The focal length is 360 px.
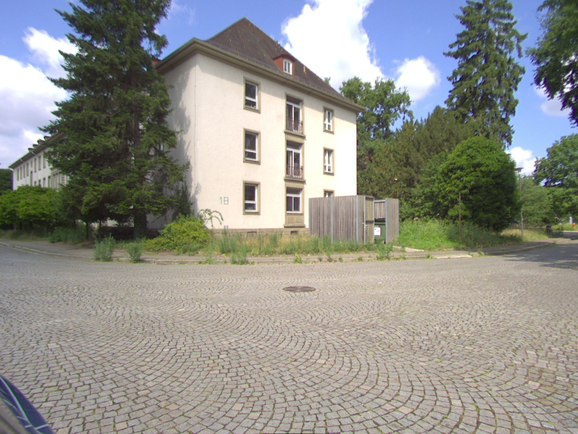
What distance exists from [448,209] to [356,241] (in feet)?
38.1

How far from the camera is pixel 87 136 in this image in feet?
63.3

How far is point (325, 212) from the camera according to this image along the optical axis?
62.6 ft

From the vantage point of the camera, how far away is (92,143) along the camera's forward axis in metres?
18.0

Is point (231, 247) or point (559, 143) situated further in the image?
point (559, 143)

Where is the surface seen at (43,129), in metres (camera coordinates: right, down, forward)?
(-13.44, -4.65, 20.13)

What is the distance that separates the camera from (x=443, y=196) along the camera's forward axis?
24944mm

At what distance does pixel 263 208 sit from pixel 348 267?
565 inches

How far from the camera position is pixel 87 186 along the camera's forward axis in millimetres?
18539

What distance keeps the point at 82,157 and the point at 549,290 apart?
20400 mm

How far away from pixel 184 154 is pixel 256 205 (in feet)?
19.2

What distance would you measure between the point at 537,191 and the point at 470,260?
53.3 meters

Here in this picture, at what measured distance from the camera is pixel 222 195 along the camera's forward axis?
76.5 feet

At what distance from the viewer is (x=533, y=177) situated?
75159mm

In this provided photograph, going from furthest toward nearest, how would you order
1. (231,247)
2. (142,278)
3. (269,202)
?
(269,202), (231,247), (142,278)

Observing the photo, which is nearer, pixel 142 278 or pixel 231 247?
pixel 142 278

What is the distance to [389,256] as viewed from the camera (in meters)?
15.0

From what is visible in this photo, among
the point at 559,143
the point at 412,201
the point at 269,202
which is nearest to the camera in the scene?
the point at 269,202

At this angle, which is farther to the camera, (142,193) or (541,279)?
(142,193)

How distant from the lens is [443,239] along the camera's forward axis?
1905 cm

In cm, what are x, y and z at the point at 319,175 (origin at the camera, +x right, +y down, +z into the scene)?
(253, -337, 3007)

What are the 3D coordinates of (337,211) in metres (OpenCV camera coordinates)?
(2.52, -0.30, 18.46)

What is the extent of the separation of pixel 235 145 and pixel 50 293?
1757cm
